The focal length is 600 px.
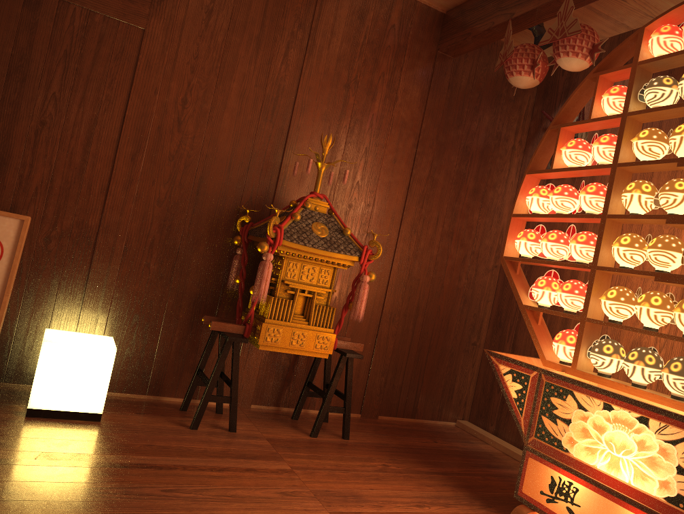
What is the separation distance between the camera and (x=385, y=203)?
3.60 metres

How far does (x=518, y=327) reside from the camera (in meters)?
3.70

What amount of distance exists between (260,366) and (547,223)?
6.33 feet

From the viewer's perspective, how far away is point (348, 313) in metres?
3.55

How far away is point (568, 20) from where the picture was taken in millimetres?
2465

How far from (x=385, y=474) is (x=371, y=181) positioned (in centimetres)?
167

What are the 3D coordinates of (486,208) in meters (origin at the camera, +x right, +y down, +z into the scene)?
(0.95, -0.32, 3.89)

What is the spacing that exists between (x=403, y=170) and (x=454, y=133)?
440 millimetres

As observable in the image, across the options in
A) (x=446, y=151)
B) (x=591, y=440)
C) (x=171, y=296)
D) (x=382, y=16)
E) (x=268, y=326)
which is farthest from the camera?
(x=446, y=151)

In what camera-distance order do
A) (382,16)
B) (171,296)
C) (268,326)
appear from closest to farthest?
(268,326), (171,296), (382,16)

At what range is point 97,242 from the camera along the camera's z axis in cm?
298

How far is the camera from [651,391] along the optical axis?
7.08 feet

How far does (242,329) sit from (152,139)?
105 cm

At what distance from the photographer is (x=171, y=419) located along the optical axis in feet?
9.36

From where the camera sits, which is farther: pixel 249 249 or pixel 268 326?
pixel 249 249

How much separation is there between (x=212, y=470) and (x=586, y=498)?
1.39m

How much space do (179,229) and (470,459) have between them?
1.94 m

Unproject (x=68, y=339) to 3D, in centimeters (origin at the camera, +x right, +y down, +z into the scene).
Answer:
(-116, 35, 263)

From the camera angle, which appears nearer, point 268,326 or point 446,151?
point 268,326

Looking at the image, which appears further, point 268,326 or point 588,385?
point 268,326

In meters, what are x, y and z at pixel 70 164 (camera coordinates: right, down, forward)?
(-1.27, -0.43, 2.92)

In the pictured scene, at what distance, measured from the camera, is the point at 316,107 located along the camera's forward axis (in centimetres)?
339

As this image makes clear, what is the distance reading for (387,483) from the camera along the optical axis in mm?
2548
